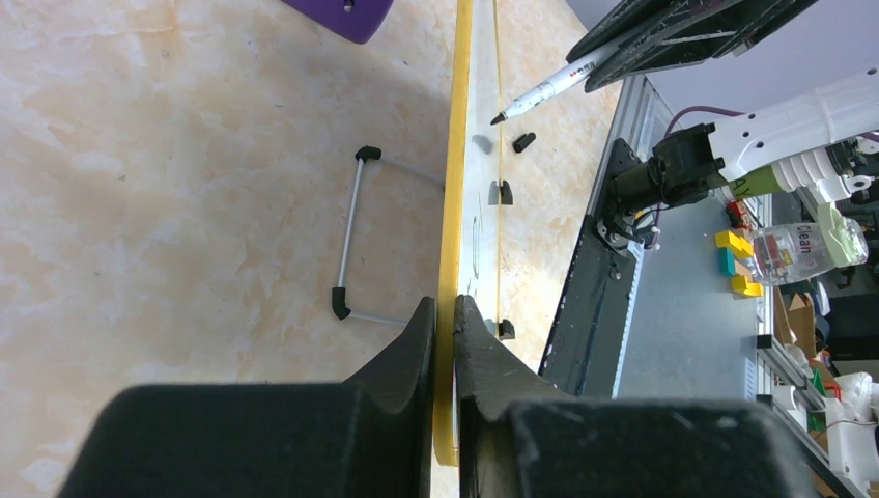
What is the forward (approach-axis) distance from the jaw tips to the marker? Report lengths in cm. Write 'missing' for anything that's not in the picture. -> 11.9
